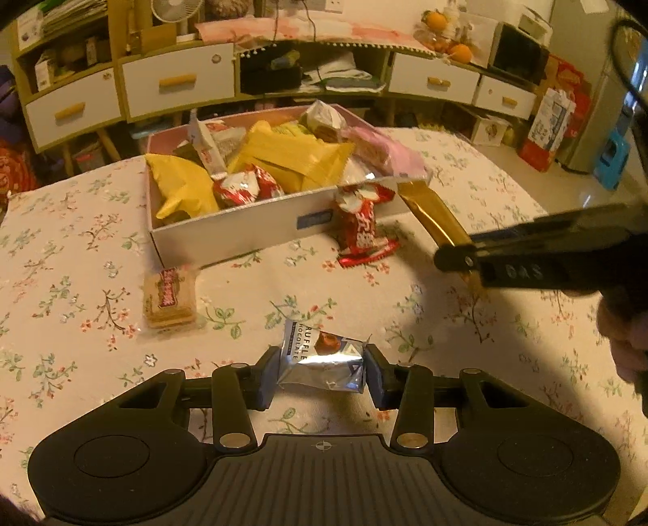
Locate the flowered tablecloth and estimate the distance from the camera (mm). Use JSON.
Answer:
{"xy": [81, 251], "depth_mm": 226}

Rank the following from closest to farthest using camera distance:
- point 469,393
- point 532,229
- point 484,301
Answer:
point 469,393, point 532,229, point 484,301

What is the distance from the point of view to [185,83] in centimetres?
73.6

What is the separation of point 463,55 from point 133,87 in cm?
132.6

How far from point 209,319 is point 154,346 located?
0.04 meters

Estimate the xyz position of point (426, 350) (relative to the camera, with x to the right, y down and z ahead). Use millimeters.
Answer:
(69, 48, 196)

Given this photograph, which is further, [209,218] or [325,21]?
[325,21]

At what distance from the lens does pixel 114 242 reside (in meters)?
0.24

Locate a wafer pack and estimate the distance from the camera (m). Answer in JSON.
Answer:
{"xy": [168, 297], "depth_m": 0.183}

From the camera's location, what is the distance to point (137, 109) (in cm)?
72.9

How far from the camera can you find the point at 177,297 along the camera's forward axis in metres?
0.18

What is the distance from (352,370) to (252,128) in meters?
0.27

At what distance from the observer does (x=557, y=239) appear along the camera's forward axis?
11.3 centimetres

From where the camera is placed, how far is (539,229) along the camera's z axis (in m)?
0.19

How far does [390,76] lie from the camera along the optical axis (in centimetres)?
92.7

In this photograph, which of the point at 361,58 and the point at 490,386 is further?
the point at 361,58

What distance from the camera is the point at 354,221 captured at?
228 millimetres

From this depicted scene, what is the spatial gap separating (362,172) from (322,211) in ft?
0.24

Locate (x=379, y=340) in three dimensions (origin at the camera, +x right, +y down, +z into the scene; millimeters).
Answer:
(37, 40, 198)

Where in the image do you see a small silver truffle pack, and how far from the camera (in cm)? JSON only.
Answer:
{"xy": [321, 359], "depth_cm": 14.1}
